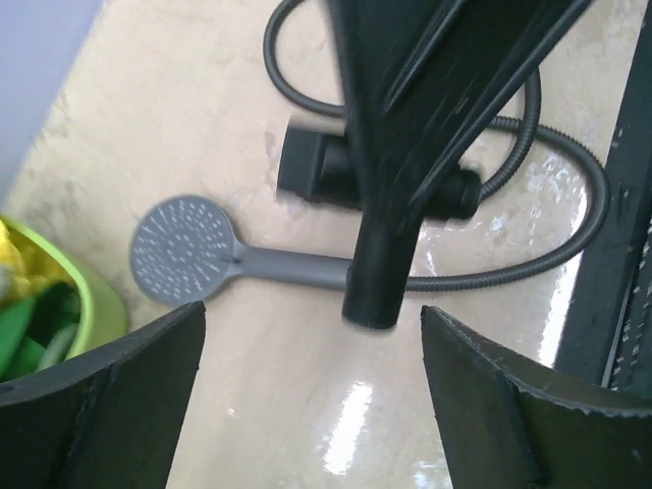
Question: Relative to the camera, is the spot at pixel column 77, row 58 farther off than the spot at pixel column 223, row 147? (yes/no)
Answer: yes

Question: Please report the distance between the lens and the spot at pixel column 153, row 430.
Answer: 0.106 m

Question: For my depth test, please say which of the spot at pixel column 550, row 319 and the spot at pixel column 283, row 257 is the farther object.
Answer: the spot at pixel column 283, row 257

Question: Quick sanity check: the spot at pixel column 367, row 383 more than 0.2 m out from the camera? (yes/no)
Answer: yes

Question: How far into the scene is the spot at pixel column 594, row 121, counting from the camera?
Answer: 0.356 m

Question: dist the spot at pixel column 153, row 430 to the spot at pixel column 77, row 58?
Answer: 0.663 m

